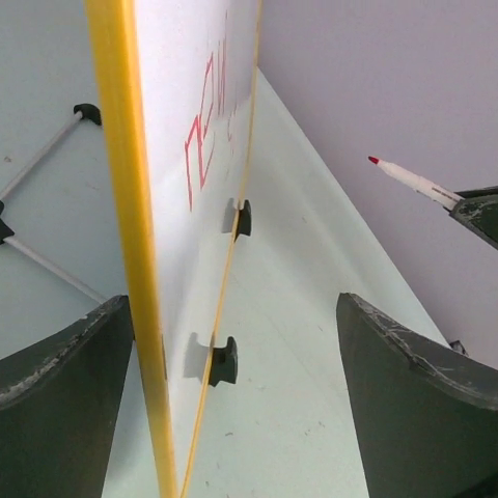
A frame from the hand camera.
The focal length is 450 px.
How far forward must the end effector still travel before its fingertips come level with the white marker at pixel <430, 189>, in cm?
Estimated 13.0 cm.

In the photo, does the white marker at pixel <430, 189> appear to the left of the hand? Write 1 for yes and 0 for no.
0

